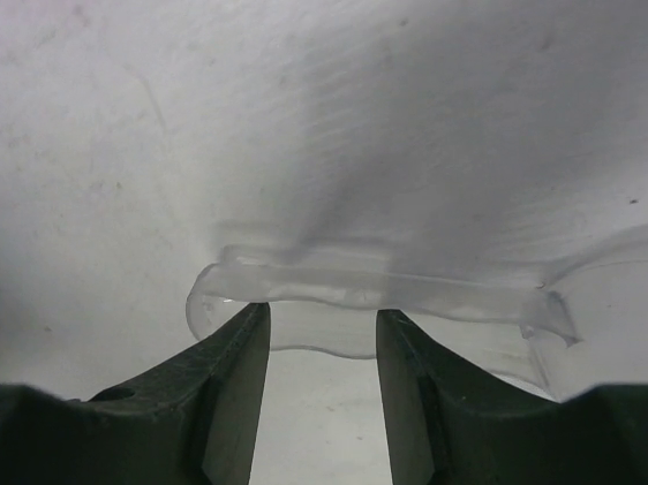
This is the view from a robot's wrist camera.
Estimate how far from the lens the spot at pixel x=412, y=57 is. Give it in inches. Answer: 4.3in
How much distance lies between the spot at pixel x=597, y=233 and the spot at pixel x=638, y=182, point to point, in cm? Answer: 1.8cm
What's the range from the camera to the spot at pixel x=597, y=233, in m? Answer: 0.127m
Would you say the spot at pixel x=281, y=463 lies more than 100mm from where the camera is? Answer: Yes
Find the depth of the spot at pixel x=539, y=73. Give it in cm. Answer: 10.5cm
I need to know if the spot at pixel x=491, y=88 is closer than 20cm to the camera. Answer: Yes
